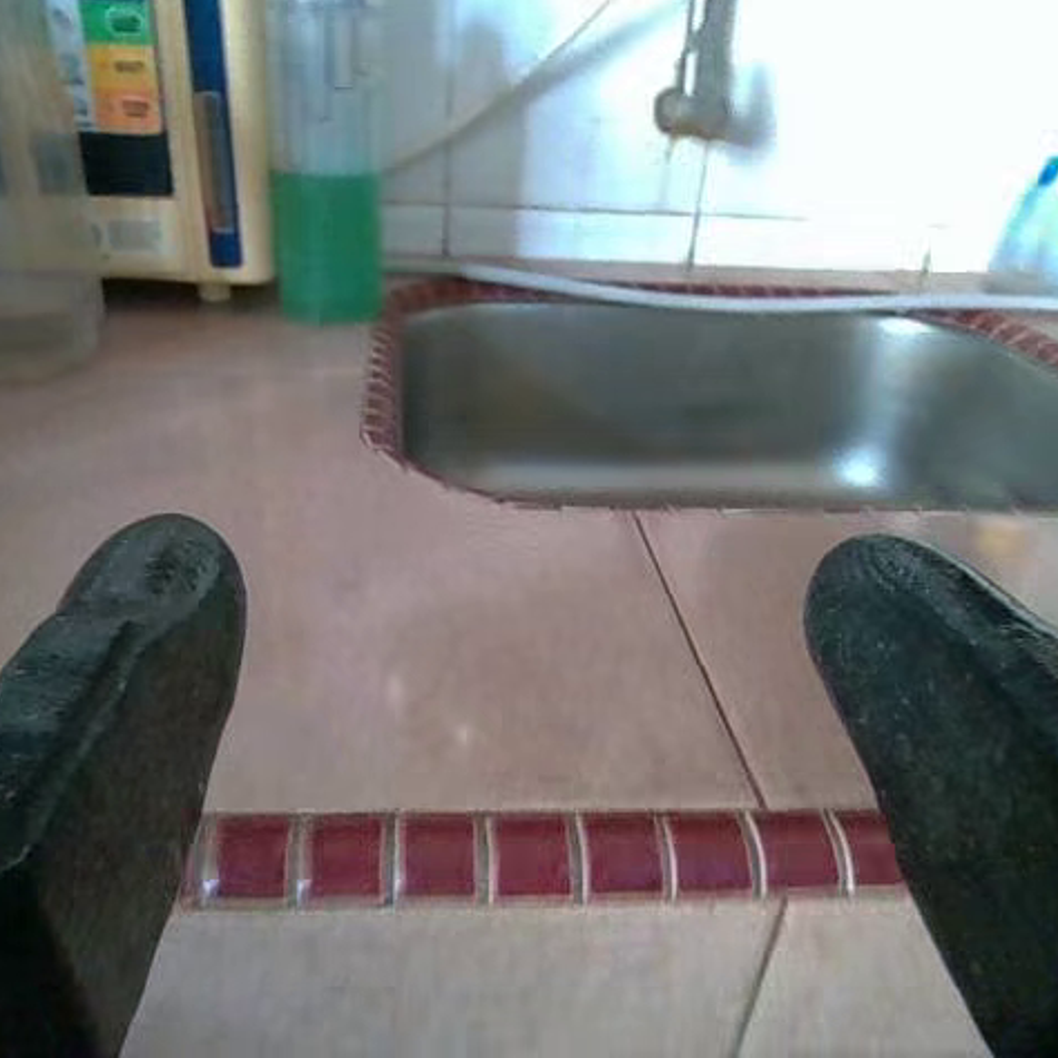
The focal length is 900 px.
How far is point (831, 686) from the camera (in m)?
0.098
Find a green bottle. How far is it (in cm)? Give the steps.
Position in the image: (326, 155)
Endpoints: (274, 155), (374, 153)
Size in pixels = sqrt((374 - 274)^2 + (155 - 153)^2) = 100 px
True size ≈ 5.3 cm
Distance from the camera = focal length * true size / size in pixels = 900 * 5.3 / 100 = 47.7 cm
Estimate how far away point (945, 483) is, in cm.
62.6
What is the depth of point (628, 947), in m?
0.191
